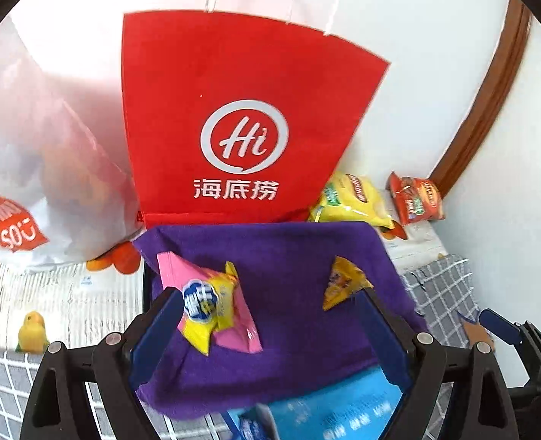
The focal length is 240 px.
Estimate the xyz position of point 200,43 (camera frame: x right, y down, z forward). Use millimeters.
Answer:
(-51, -130, 130)

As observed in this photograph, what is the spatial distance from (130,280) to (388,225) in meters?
0.432

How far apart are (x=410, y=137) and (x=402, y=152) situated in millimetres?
40

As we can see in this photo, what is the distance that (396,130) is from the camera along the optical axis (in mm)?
401

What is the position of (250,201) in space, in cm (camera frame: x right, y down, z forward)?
(-2.4, -2.2, 27.7)

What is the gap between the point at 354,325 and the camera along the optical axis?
0.885ft

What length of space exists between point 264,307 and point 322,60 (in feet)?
0.856

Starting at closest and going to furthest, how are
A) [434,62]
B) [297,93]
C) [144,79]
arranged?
1. [144,79]
2. [297,93]
3. [434,62]

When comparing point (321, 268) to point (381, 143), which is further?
point (381, 143)

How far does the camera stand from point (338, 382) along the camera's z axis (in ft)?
0.585

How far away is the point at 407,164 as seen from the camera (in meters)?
0.487

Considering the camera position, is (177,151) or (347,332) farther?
(347,332)

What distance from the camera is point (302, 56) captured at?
155 millimetres

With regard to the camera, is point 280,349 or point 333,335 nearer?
point 280,349

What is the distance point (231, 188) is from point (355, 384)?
241 millimetres

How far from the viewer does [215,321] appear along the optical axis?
0.187 meters

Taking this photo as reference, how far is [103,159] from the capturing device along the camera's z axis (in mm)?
209

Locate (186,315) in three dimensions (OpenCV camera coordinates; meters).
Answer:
(-0.075, 0.084, 0.186)

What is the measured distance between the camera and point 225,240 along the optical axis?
29.4cm

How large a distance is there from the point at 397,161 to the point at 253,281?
0.422m

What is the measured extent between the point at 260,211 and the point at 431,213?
444 millimetres

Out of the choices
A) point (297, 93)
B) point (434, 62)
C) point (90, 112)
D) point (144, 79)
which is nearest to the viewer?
point (144, 79)

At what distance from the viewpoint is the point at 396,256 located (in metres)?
0.379
